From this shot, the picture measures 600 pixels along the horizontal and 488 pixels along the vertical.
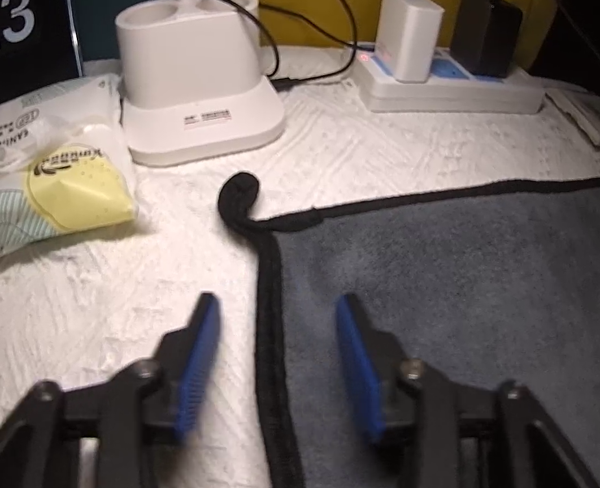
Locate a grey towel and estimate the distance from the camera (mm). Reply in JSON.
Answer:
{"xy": [475, 303], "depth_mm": 134}

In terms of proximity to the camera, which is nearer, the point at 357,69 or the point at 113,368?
the point at 113,368

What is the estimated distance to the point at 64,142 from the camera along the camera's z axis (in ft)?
0.440

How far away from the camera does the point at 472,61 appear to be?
22.7 cm

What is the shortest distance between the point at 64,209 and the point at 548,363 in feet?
0.734

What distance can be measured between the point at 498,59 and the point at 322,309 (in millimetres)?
249

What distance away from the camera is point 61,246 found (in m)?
0.139

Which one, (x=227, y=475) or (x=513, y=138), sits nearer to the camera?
(x=227, y=475)

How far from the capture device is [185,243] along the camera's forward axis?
149mm

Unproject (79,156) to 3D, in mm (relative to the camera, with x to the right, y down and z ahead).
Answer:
(-100, -39, 132)

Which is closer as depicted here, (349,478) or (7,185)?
(349,478)

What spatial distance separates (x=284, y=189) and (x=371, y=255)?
0.060m

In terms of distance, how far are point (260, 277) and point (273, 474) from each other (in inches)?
2.80

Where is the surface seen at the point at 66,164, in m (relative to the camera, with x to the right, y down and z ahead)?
(-0.104, -0.034, 0.126)

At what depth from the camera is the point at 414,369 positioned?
0.266ft

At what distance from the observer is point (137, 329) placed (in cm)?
12.3

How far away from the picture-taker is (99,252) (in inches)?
5.53

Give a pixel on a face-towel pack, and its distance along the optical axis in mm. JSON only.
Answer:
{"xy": [13, 178], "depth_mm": 114}

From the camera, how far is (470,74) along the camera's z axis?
0.232m
